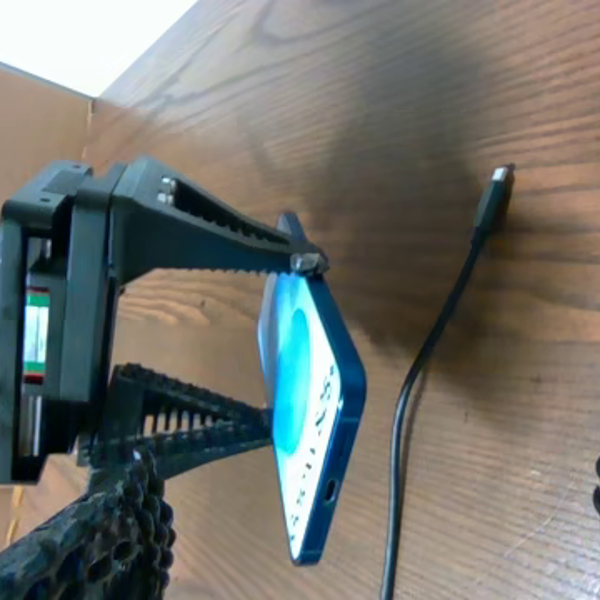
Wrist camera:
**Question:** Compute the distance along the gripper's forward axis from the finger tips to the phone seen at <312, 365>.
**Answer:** 7.8 centimeters.

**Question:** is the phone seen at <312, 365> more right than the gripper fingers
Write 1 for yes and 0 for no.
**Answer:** 0

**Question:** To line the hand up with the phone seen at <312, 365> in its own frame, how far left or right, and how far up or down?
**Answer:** Left: 1.7 centimeters, down: 2.1 centimeters.

